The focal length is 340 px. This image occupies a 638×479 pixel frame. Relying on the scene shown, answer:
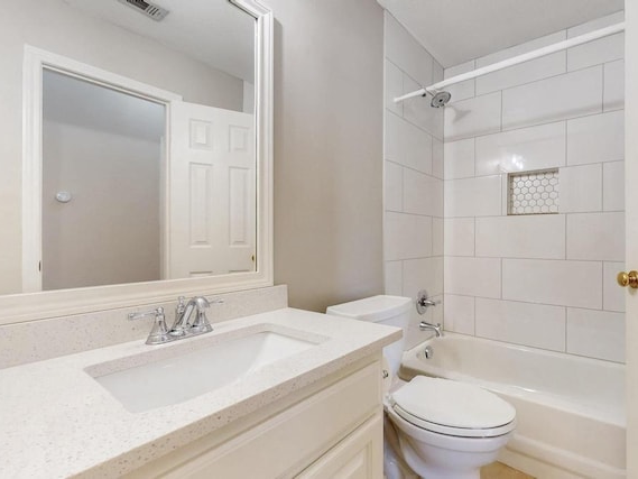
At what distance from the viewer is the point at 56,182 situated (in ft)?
2.69

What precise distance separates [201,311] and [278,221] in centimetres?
46

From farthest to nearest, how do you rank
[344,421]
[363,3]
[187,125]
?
[363,3] → [187,125] → [344,421]

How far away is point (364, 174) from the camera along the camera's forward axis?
1.67m

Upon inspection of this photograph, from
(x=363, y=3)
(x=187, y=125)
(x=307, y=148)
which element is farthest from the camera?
(x=363, y=3)

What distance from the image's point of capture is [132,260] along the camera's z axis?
36.9 inches

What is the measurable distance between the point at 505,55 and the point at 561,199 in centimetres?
101

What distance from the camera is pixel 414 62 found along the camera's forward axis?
2.05m

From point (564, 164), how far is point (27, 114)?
2395mm

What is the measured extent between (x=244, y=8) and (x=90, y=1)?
1.61 ft

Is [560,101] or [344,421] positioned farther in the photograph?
[560,101]

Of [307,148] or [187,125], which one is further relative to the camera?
[307,148]

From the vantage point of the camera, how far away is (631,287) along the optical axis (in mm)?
1045

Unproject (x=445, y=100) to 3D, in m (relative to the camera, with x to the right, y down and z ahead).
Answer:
(0.76, -0.83, 1.99)

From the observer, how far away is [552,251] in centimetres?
197

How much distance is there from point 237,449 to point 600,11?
2.59 m

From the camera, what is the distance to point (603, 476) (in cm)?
129

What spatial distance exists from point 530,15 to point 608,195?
3.54 ft

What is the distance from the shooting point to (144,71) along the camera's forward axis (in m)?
0.98

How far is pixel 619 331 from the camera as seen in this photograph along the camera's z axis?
5.81 feet

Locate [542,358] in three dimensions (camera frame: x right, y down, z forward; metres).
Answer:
(1.31, 0.70, 1.93)

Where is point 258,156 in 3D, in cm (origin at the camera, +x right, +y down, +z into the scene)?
(-22, -30, 122)

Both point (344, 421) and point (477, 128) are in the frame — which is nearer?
point (344, 421)
